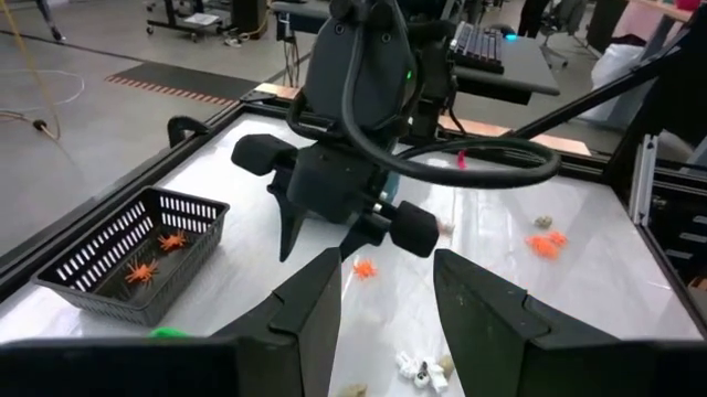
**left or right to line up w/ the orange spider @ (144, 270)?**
Left

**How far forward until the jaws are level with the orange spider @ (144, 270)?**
24.0 cm

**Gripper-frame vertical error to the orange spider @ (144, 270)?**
Down 14.7 cm

